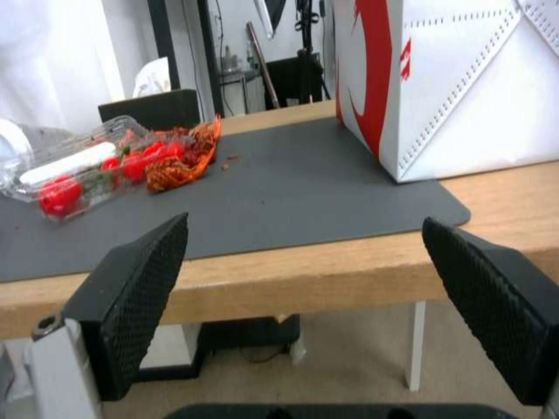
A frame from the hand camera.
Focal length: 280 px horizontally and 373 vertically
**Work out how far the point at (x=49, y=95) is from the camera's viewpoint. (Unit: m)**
0.829

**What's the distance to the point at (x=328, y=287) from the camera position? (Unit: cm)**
16.7

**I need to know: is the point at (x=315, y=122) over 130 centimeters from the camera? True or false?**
False

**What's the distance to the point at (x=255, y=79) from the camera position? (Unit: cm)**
233.2

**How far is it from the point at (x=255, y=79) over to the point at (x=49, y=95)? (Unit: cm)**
167.4

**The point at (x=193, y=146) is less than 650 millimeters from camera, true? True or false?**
True

